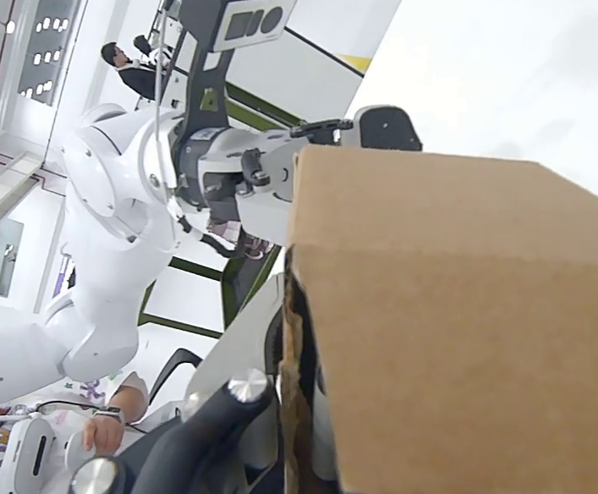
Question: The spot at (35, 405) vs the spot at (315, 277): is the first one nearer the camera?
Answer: No.

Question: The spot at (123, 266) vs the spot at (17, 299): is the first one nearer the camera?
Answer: Yes.

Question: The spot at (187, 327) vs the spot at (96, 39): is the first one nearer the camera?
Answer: Yes.

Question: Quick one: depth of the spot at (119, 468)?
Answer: 6.9 cm.

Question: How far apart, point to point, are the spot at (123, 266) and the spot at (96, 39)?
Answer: 648.1 cm.

